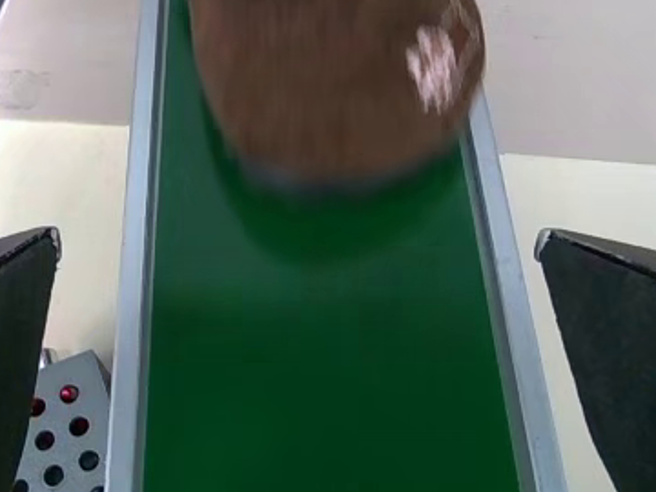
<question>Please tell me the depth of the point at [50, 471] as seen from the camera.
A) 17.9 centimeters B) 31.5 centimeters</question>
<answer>A)</answer>
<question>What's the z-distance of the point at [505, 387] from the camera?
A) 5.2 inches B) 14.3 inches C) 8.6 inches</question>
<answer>A)</answer>
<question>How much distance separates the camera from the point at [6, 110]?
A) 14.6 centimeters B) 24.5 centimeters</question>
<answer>B)</answer>
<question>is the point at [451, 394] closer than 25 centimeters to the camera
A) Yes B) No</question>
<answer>A)</answer>
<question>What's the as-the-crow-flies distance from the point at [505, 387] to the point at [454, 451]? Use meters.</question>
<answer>0.015 meters</answer>
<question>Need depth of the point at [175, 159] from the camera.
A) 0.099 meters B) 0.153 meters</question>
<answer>B)</answer>
